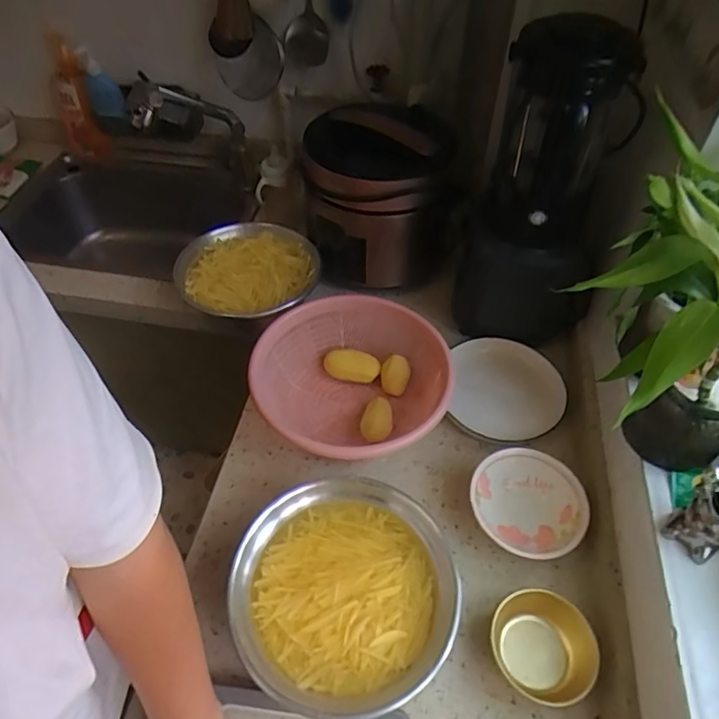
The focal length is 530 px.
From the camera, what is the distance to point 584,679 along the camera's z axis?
0.589 m

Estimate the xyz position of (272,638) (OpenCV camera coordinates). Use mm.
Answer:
(-97, 311, 589)

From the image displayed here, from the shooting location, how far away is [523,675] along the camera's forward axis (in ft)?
1.993

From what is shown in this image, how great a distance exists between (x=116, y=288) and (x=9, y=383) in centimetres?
77.9

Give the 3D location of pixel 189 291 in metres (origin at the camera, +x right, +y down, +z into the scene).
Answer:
(-0.284, -0.113, 0.886)

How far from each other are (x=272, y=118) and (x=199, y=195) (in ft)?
0.889

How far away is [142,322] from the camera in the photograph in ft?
3.293

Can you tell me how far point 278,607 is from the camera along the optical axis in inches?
23.73

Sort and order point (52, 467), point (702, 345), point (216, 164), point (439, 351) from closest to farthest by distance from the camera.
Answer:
point (52, 467) < point (702, 345) < point (439, 351) < point (216, 164)

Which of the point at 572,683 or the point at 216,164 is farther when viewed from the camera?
the point at 216,164

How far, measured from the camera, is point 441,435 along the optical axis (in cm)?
81.1

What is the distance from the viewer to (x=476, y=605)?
2.154 feet

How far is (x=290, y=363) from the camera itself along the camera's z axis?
85.4 centimetres

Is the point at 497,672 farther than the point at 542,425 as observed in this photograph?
No

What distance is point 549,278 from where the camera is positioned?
2.775ft

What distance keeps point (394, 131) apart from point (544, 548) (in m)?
0.651

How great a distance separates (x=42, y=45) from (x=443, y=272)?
0.964m

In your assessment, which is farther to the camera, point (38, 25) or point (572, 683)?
point (38, 25)

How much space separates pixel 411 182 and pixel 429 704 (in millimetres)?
695

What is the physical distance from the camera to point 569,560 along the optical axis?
2.262 feet

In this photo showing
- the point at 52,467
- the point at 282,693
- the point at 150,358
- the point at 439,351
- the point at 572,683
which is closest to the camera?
the point at 52,467

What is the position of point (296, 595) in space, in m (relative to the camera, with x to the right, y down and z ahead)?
(-0.073, 0.273, 0.611)

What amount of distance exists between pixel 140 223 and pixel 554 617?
3.950ft
